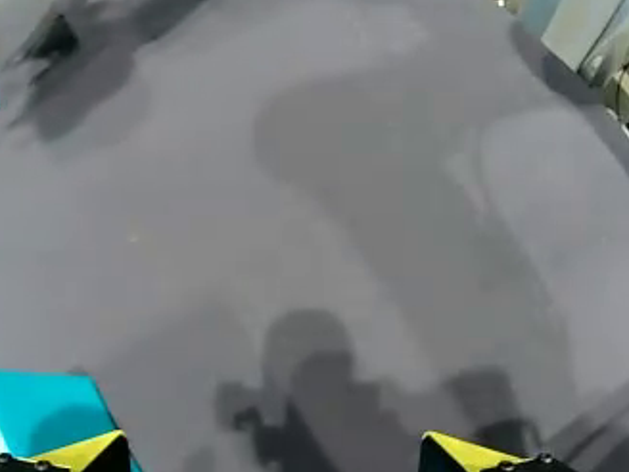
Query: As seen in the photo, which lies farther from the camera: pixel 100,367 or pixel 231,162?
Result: pixel 231,162
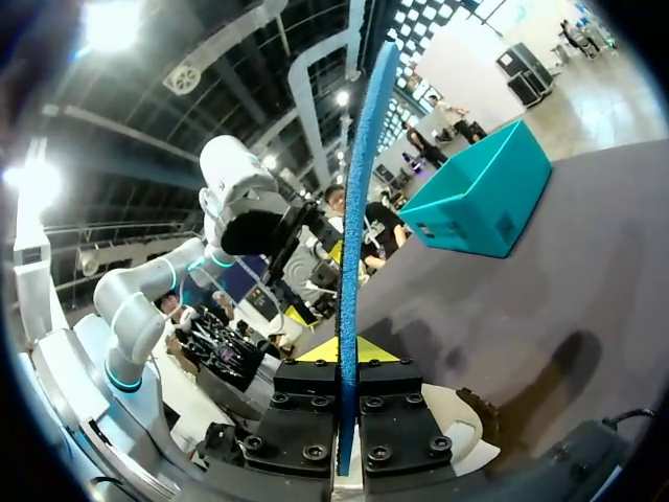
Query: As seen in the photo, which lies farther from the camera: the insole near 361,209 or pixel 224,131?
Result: pixel 224,131
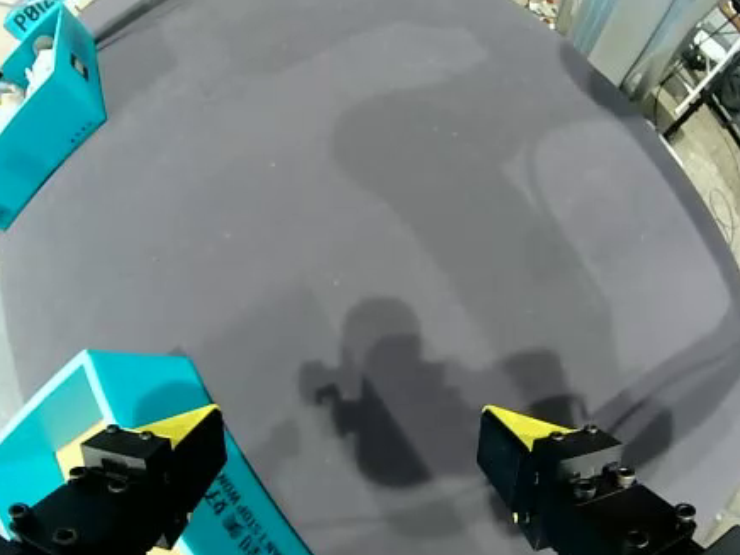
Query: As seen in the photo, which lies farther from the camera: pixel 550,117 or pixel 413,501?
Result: pixel 550,117
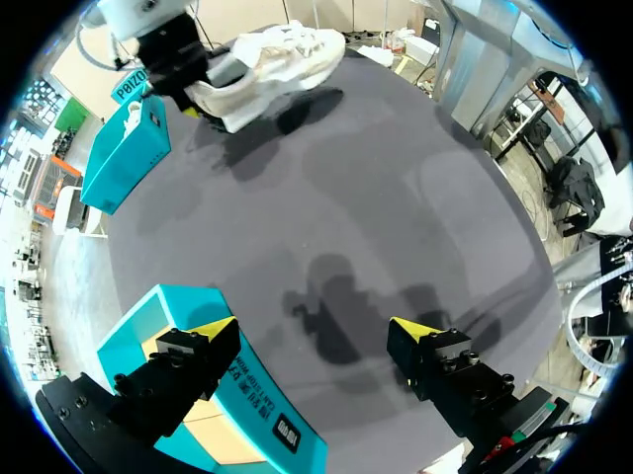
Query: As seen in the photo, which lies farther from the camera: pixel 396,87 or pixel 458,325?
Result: pixel 396,87
